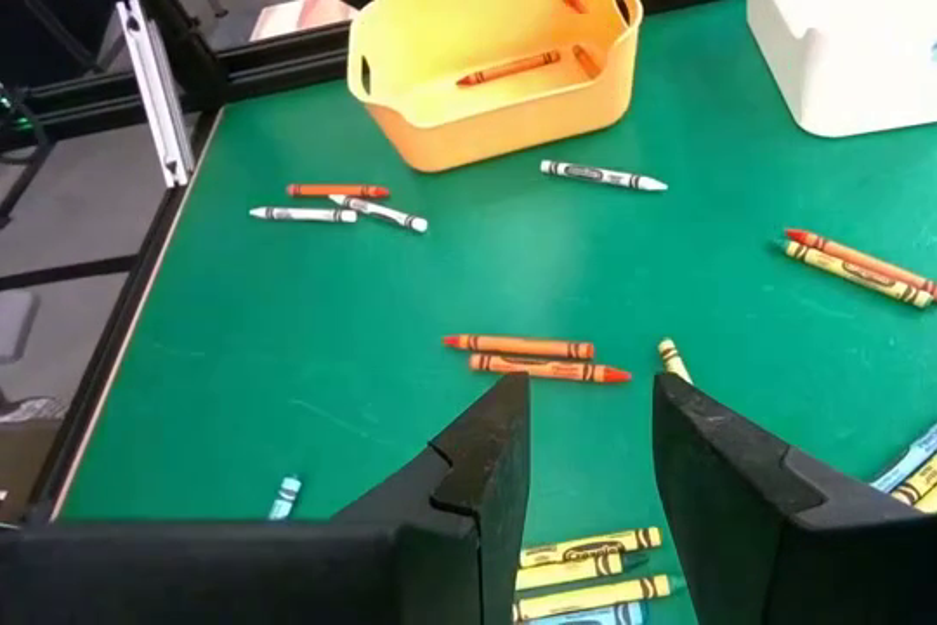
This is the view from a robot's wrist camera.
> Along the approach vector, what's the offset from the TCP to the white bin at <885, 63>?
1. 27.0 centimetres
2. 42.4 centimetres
1
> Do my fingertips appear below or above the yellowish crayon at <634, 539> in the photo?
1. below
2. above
2
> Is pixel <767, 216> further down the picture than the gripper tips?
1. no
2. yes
1
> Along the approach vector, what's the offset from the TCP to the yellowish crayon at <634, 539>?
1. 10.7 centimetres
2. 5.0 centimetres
1
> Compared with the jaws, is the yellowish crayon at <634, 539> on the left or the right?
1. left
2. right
2
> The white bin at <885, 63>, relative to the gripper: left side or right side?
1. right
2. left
1
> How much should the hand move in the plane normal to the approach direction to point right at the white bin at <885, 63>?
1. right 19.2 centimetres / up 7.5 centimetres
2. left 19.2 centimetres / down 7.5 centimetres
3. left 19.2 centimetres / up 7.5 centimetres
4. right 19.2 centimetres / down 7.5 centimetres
1
